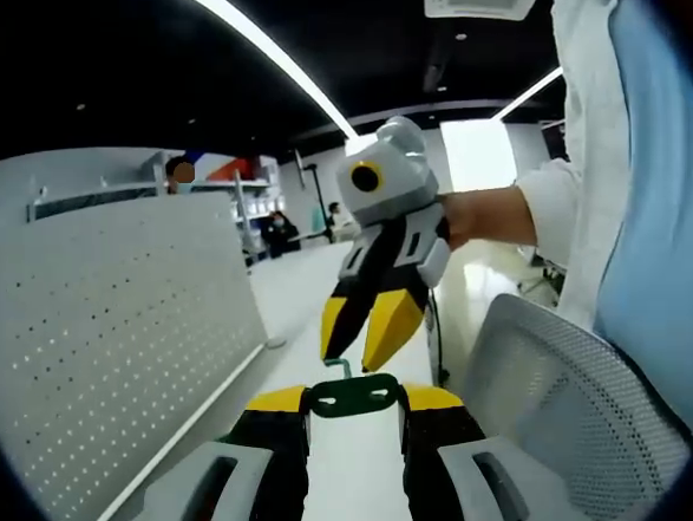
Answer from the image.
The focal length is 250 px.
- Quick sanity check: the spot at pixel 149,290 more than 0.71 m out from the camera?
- no
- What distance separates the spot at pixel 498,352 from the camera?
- 0.2 m
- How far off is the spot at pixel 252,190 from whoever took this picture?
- 4.1 m
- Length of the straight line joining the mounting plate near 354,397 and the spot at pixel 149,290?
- 0.4 m
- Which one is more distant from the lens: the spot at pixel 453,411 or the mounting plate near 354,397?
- the mounting plate near 354,397
